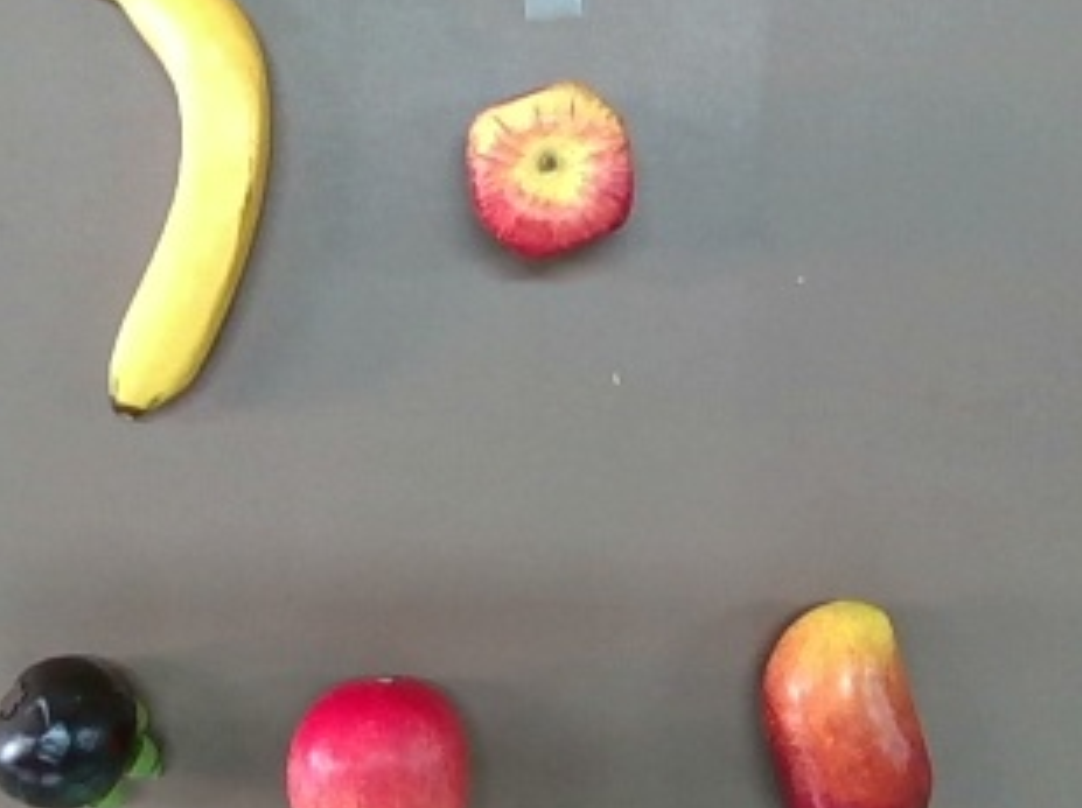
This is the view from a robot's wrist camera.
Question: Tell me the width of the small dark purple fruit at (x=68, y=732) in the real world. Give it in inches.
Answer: 2.3

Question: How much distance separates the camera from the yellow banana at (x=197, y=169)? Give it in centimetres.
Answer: 53.5

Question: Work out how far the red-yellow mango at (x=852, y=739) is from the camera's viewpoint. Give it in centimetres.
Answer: 55.3

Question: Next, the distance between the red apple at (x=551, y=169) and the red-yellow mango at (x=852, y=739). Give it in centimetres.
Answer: 26.0

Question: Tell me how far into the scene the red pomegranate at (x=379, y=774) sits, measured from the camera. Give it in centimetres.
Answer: 53.3

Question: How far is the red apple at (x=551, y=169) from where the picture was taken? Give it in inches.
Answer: 20.2

